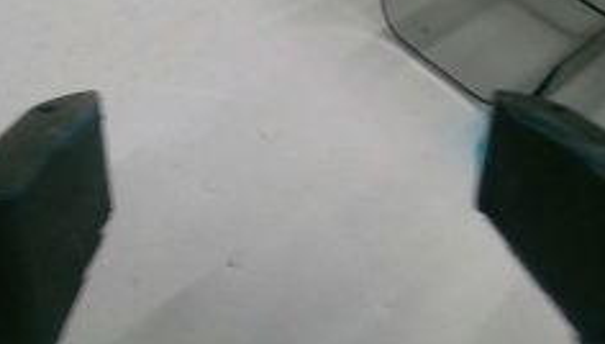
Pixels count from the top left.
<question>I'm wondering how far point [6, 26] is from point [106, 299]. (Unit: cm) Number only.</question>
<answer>9.4</answer>
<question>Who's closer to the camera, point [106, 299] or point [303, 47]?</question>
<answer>point [106, 299]</answer>
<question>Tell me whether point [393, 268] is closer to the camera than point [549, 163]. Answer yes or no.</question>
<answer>No</answer>
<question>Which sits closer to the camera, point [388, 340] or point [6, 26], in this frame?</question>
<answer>point [388, 340]</answer>
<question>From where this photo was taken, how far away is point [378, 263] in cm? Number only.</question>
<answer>13.8</answer>
